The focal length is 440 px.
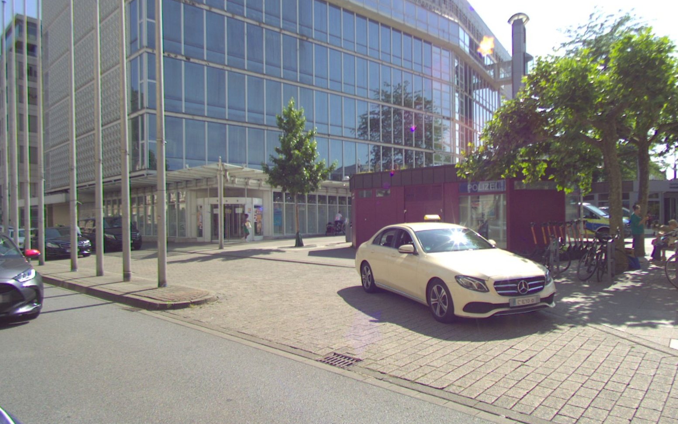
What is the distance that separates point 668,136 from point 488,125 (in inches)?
273

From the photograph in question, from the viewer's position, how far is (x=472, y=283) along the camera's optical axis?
6028 mm

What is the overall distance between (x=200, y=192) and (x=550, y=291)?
26.3 m

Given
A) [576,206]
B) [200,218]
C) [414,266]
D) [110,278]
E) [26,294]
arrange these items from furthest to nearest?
[200,218], [576,206], [110,278], [26,294], [414,266]

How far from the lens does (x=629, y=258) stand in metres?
9.50

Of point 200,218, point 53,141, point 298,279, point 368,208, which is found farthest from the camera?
point 53,141

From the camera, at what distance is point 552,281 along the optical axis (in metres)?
6.35

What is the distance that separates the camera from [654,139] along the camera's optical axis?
45.1 ft

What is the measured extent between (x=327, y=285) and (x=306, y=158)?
1131cm

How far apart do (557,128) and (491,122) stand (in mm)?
1856

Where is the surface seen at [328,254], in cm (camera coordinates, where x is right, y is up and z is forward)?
(-40, -171, 1794)

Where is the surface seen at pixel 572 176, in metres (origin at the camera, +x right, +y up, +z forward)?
(7.18, 1.07, 12.99)

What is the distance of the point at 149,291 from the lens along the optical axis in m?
9.36

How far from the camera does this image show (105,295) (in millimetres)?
9542

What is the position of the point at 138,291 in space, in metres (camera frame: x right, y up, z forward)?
(-4.26, -1.65, 9.51)

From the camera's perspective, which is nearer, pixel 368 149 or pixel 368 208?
pixel 368 208

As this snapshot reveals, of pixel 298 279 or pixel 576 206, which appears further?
pixel 576 206

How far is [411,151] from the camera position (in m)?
47.8

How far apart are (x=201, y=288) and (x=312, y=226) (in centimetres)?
2404

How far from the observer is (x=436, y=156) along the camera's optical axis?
50.4 metres

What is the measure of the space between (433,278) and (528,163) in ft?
32.4

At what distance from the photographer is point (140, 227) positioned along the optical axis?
113ft

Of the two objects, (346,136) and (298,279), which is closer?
(298,279)
